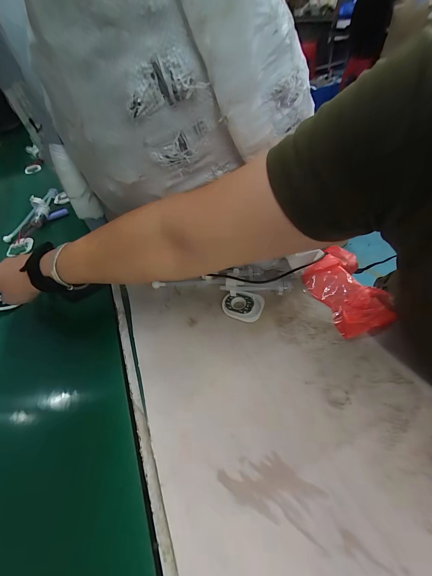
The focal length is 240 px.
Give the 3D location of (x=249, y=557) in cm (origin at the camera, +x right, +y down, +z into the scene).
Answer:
(2.7, 21.6, 19.2)

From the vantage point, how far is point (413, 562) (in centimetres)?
18.4

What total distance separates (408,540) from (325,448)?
0.078 m

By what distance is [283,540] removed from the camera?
0.650ft

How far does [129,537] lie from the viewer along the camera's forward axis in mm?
505

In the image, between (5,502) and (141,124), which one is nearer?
(141,124)

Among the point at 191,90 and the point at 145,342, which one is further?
the point at 145,342

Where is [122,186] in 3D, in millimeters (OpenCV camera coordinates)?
(-101, -109, 258)

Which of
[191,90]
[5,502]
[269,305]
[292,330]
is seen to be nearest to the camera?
[191,90]

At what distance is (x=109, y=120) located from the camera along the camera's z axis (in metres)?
0.205

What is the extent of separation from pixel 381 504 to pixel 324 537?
0.057 meters

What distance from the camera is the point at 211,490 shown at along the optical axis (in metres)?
0.219

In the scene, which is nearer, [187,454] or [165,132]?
[165,132]

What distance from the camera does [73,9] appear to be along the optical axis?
15.6 cm

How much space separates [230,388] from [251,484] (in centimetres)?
8.8

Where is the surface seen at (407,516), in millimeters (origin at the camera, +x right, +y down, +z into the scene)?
(159, 190, 199)

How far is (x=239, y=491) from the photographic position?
0.219 m

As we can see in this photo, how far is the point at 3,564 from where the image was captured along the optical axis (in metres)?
0.432

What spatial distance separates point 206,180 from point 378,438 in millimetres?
309

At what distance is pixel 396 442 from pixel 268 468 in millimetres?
125

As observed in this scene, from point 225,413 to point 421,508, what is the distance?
7.10 inches

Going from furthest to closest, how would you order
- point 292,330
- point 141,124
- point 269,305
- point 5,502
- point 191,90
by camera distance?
point 5,502, point 269,305, point 292,330, point 141,124, point 191,90

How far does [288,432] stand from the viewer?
0.813 feet
